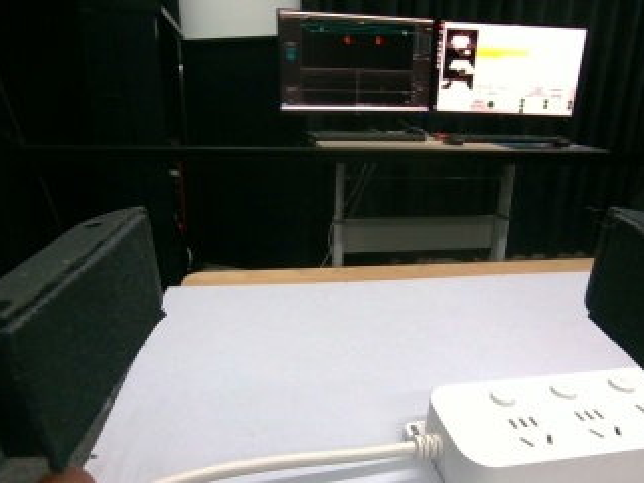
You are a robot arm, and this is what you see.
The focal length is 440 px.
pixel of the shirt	Shirt not visible.
range pixel (x=345, y=69) to pixel (x=486, y=202) (cm)	121
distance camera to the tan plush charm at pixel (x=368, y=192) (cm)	Not visible.
power strip in frame	Yes.
